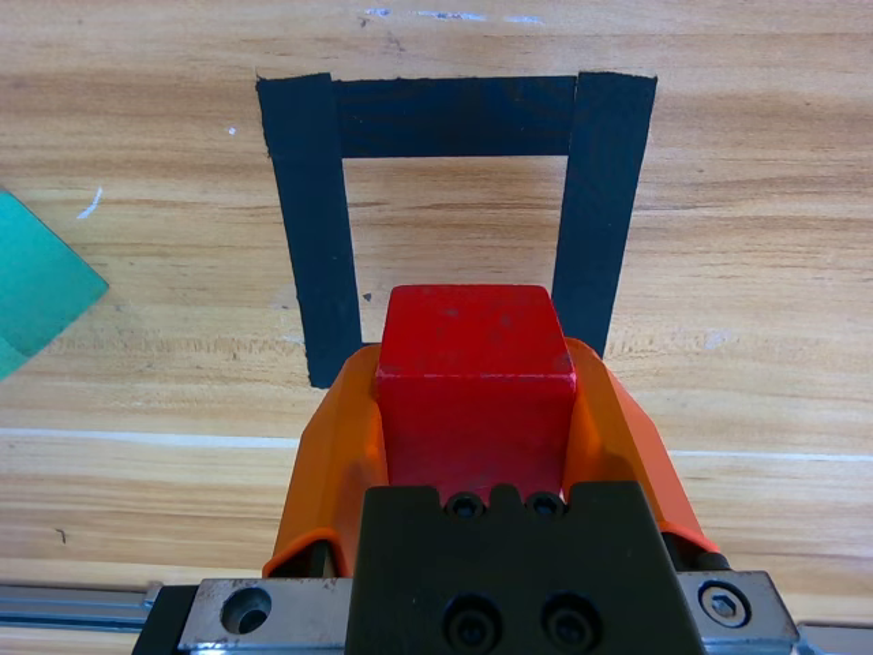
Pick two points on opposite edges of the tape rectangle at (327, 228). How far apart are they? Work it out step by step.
Real size ≈ 2.0 cm
Edges: (286, 235), (350, 225)
Size in the image = √((350 − 286)² + (235 − 225)²) = 65 px
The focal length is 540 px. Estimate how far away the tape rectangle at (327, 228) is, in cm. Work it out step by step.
Distance from the camera = focal length × real size ÷ size in the image = 540 × 2.0 ÷ 65 = 16.6 cm
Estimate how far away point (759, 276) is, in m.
0.161
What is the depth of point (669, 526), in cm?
8.2
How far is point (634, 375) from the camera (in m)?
0.184
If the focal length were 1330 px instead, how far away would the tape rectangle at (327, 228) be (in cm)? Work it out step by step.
Distance from the camera = focal length × real size ÷ size in the image = 1330 × 2.0 ÷ 65 = 40.9 cm
